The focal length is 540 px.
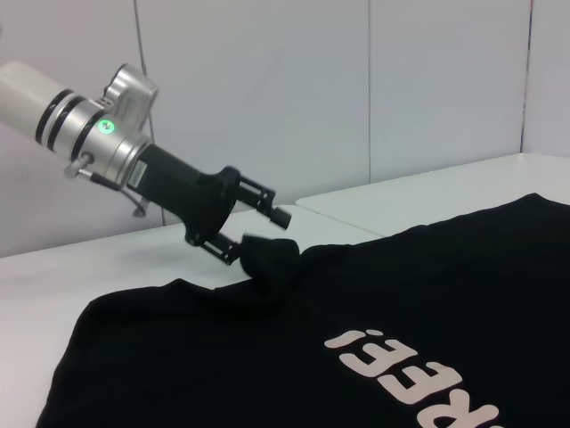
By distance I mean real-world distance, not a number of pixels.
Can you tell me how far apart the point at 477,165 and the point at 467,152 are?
0.115 feet

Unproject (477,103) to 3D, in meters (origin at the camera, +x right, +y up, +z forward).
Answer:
(0.378, 0.225, 1.099)

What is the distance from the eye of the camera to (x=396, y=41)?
3.159 feet

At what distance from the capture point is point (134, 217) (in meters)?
0.81

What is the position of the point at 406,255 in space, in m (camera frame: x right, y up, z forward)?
(0.134, -0.047, 0.623)

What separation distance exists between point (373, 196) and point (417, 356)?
0.53 m

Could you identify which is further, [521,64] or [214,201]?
[521,64]

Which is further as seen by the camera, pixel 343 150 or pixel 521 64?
pixel 521 64

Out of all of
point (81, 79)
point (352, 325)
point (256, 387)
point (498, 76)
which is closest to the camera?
point (256, 387)

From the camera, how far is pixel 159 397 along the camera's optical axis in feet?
1.23

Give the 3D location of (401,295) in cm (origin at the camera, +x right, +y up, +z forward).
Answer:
(10.5, -7.7, 51.6)

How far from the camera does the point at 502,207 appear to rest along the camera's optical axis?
796mm

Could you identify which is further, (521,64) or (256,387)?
(521,64)

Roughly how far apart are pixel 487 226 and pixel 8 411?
22.61 inches

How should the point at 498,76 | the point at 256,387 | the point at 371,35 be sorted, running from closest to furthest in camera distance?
the point at 256,387, the point at 371,35, the point at 498,76

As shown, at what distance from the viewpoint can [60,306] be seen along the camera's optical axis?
1.828 ft

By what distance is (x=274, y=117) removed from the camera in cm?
88.1

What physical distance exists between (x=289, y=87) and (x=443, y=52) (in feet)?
1.11

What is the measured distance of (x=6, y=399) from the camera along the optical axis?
40.3 cm

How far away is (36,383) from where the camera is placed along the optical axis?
1.380 ft

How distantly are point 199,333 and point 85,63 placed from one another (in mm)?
445

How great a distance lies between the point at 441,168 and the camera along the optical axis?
1.10 m

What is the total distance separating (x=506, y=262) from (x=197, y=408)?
38.1 cm
